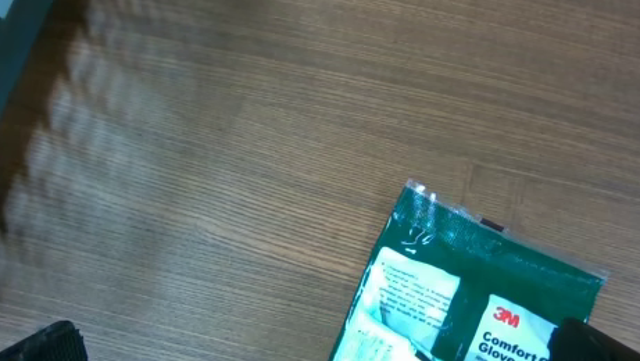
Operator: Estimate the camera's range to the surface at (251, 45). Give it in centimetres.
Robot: approximately 33.0 cm
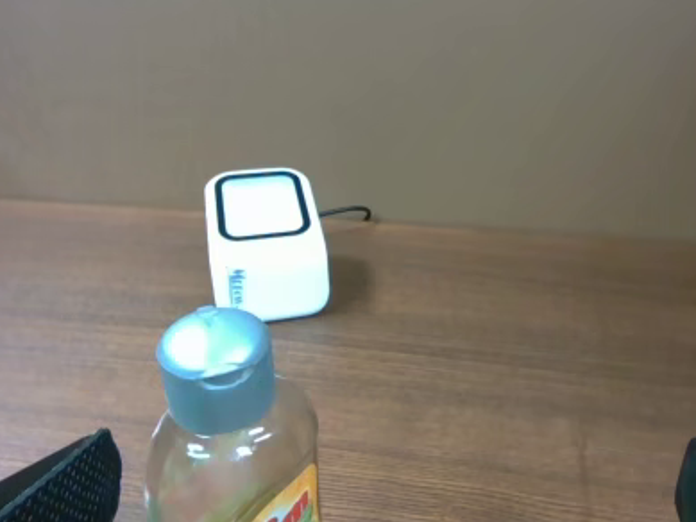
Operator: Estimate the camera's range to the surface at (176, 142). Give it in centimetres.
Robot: approximately 64.7 cm
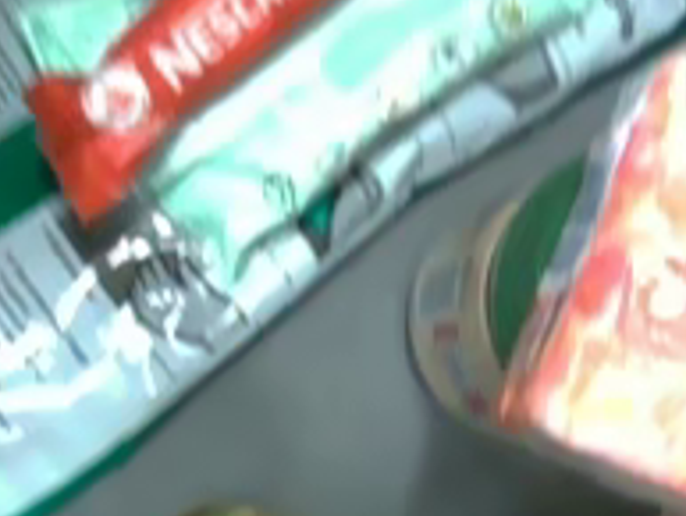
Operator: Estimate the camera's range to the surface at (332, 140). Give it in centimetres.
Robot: approximately 27.7 cm
